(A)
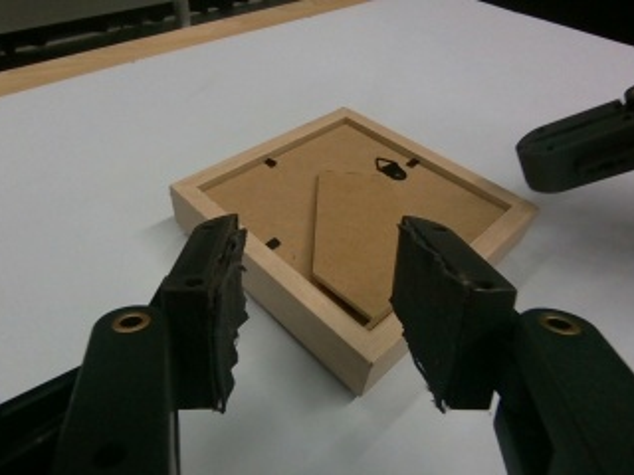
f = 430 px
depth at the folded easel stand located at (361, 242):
178 millimeters
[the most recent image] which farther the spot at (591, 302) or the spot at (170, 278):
The spot at (591, 302)
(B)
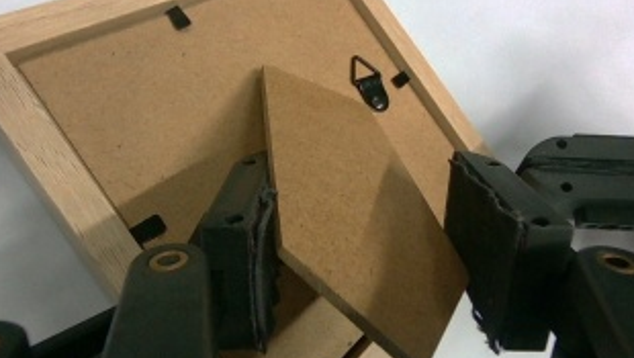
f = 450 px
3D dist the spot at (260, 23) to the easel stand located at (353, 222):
78 millimeters
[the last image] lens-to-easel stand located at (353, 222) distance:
80 millimeters
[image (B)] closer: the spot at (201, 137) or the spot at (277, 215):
The spot at (277, 215)
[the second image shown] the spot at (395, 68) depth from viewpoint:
151 millimeters
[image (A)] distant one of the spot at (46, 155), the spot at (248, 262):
The spot at (46, 155)
